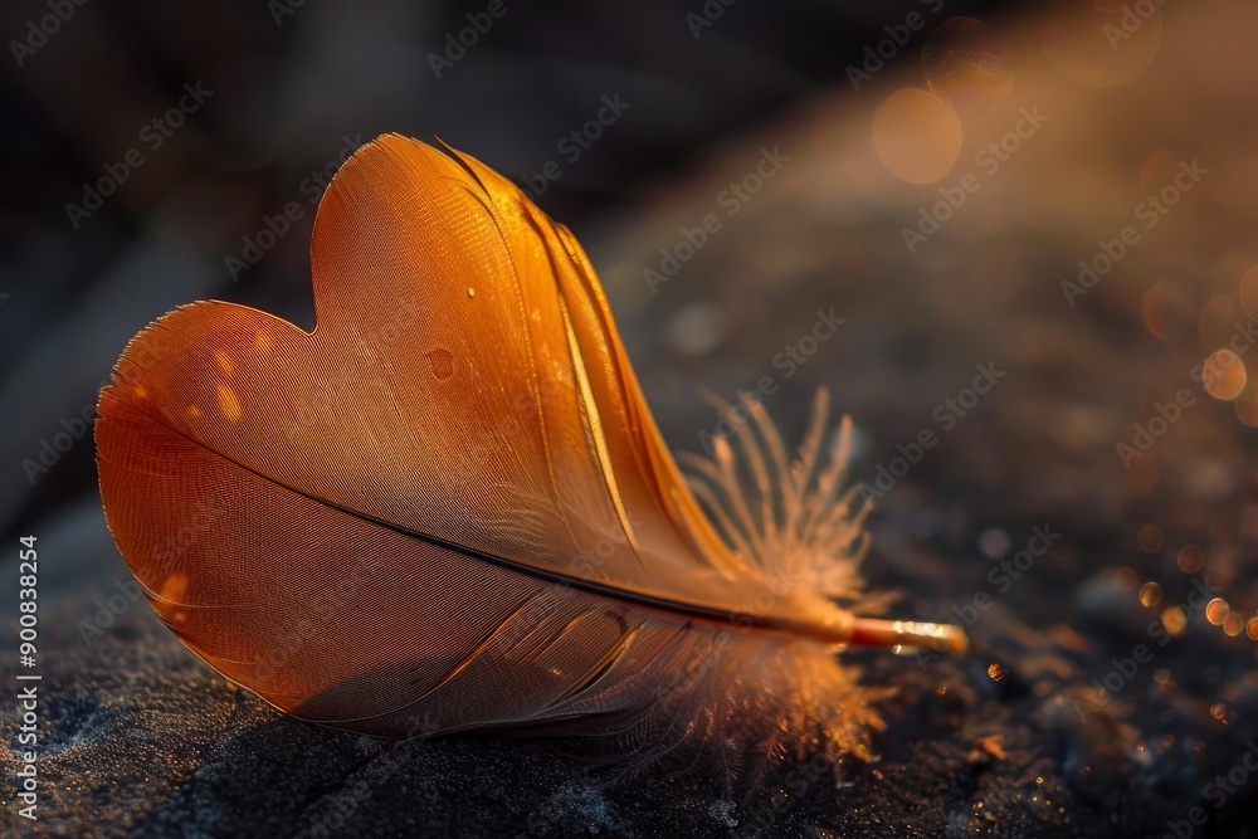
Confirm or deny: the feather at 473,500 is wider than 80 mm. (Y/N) N
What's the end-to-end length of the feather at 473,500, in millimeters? about 62 mm
